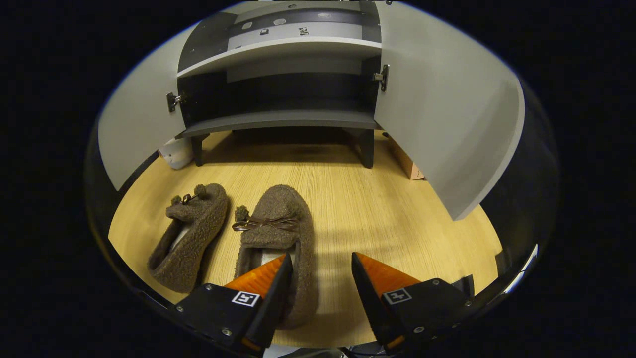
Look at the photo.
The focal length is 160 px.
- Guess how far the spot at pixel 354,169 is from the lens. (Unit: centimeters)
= 39.0
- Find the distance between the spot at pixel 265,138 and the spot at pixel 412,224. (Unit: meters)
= 0.523
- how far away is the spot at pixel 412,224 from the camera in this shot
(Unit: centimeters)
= 25.4
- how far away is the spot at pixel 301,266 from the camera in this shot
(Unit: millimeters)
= 135
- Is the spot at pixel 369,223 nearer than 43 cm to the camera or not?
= yes
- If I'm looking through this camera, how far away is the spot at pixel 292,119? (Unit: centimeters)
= 29.0
